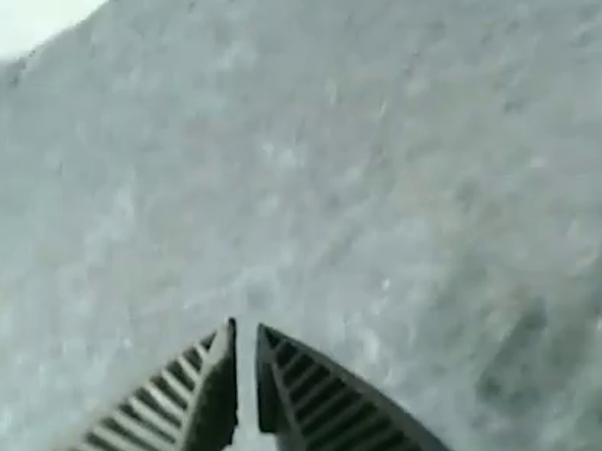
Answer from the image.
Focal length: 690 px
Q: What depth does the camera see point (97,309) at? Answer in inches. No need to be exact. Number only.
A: 13
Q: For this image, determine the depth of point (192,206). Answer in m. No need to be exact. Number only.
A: 0.33
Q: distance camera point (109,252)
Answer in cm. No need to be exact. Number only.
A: 34
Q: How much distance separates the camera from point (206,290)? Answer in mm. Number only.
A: 300
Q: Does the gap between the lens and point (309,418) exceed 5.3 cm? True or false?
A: true
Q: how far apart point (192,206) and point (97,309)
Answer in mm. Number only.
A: 65
